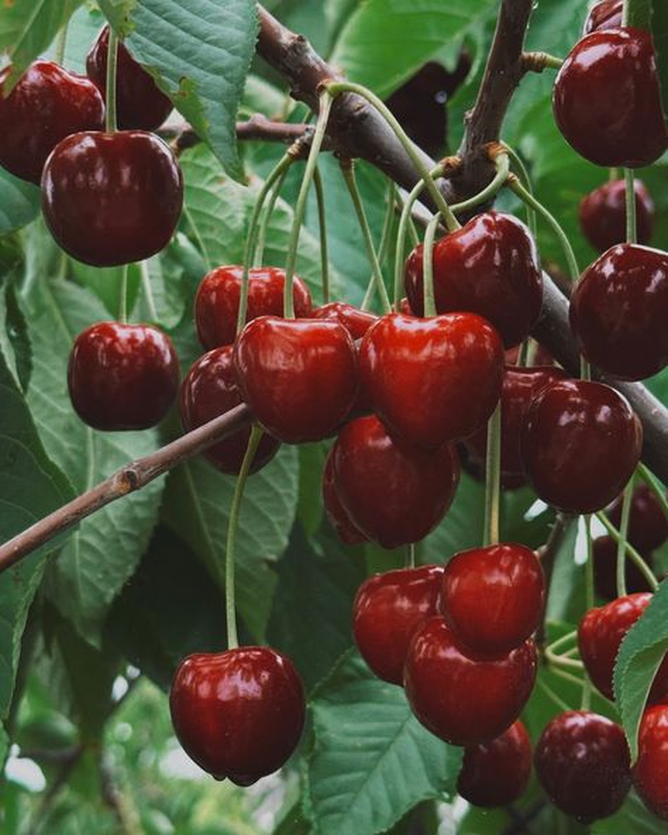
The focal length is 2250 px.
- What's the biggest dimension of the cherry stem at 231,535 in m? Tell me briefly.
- 0.041m.
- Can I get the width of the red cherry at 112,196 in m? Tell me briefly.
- Around 0.026m, I'd say.
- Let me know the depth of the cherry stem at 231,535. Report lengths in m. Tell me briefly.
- Roughly 0.428m.
